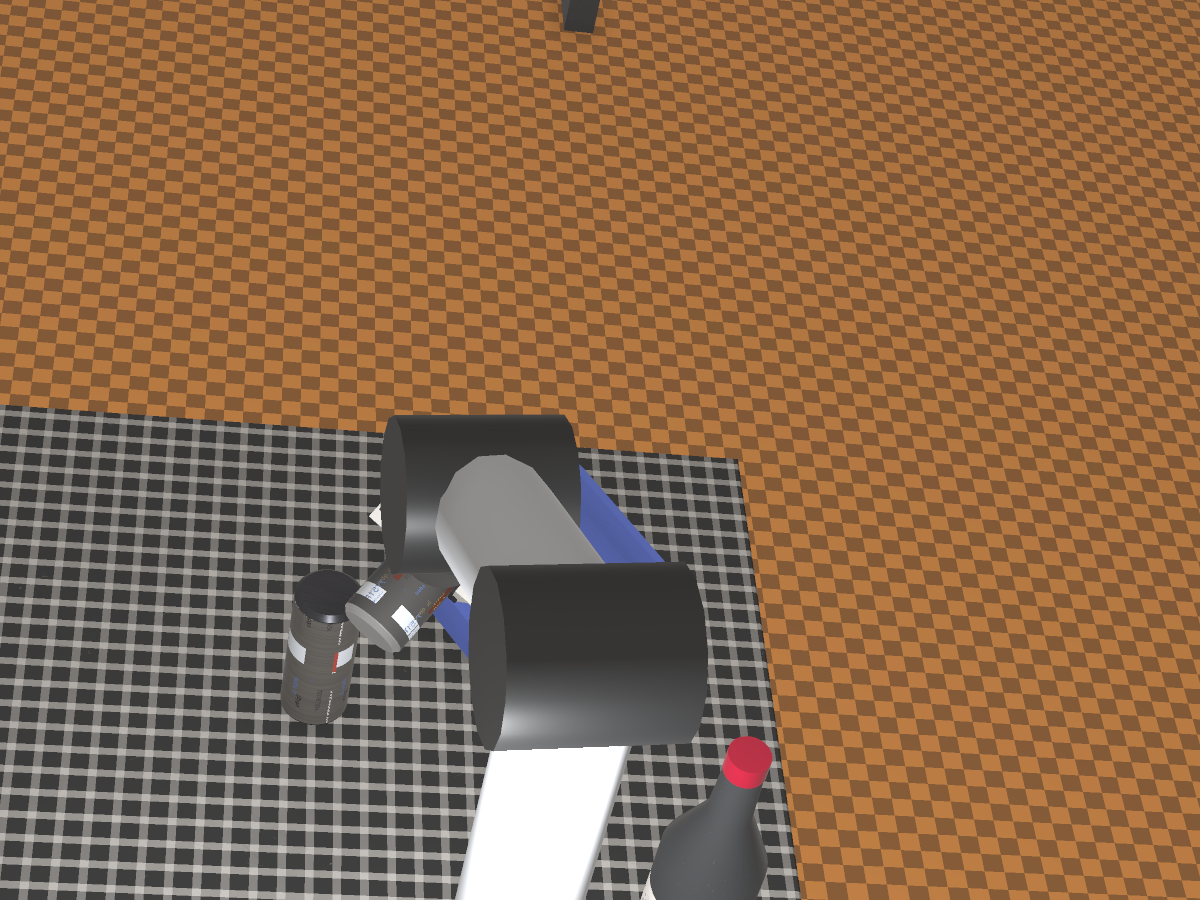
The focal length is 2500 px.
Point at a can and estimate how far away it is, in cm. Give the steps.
Position in the image: (319, 648)
Edge pixels: (287, 642), (355, 652)
Apparent size = √((355 - 287)² + (652 - 642)²) = 69 px
Physical size ≈ 5.3 cm
Depth = focal length · physical size / apparent size = 2500 · 5.3 / 69 = 192.0 cm
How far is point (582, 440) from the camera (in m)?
3.54
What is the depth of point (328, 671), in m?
1.92
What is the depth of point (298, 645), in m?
1.90
